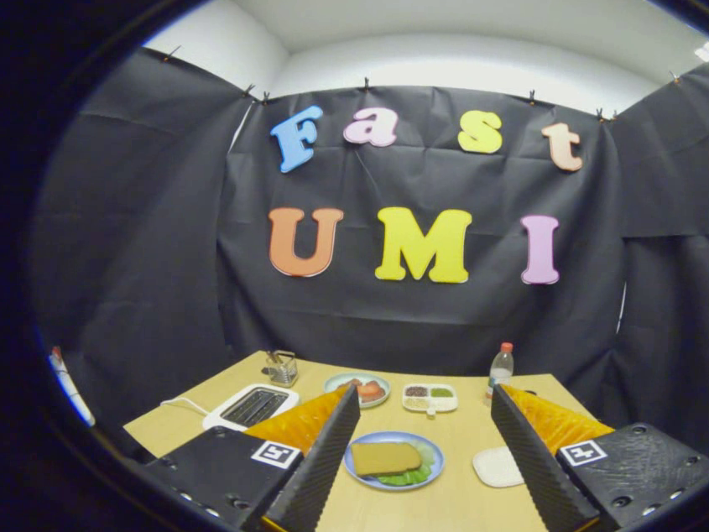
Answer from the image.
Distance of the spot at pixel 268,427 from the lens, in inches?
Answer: 3.6 inches
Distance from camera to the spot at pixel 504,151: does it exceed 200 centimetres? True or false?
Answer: False
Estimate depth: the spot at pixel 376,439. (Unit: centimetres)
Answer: 46.7 centimetres
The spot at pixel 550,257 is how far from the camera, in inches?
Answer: 32.8 inches
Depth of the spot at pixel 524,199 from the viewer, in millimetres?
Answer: 872 millimetres
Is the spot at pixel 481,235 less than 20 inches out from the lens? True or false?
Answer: False
